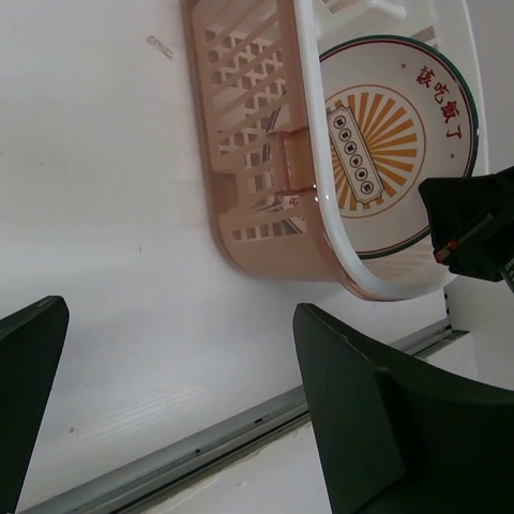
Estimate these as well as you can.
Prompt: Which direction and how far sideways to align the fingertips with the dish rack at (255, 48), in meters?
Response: 0.053 m to the right

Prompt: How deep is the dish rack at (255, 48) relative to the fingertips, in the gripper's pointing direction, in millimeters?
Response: 269 mm

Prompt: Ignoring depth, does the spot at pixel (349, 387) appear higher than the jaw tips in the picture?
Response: no

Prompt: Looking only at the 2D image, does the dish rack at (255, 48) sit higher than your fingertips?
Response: yes

